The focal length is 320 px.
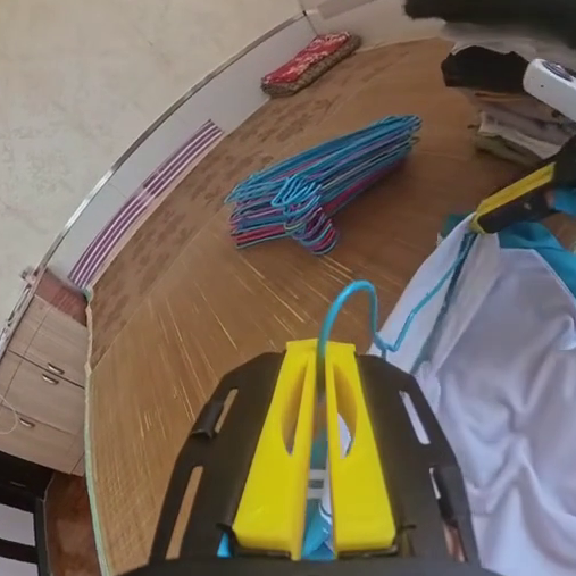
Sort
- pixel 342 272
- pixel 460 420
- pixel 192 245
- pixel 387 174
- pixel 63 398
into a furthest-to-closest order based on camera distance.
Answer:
1. pixel 63 398
2. pixel 192 245
3. pixel 387 174
4. pixel 342 272
5. pixel 460 420

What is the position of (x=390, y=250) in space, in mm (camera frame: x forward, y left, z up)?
(514, -168, 65)

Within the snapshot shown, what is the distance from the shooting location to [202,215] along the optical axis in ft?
3.95

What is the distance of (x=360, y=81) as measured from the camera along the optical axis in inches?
46.87

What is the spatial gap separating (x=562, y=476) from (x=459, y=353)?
0.17 metres

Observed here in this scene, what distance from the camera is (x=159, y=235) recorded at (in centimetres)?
144.0

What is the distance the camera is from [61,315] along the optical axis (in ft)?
4.70

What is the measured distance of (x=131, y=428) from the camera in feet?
2.24

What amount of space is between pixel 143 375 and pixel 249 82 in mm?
1829

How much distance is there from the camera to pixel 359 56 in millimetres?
1496

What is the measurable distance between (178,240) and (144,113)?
3.344 ft

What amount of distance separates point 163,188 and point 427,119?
153.8 centimetres

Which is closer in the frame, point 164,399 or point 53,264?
point 164,399

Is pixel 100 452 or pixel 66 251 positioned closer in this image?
pixel 100 452

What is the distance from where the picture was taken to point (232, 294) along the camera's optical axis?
0.73m

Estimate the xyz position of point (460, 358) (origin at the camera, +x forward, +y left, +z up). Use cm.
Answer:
(31.5, -19.1, -7.4)

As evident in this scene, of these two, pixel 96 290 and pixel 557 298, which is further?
pixel 96 290

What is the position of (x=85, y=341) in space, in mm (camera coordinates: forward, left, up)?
(1538, 1100, -247)

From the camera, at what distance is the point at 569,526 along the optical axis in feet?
0.51

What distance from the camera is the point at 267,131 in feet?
4.67

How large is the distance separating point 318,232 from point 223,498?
0.54 m

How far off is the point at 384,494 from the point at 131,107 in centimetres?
208.9

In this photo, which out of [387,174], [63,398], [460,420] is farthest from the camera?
[63,398]
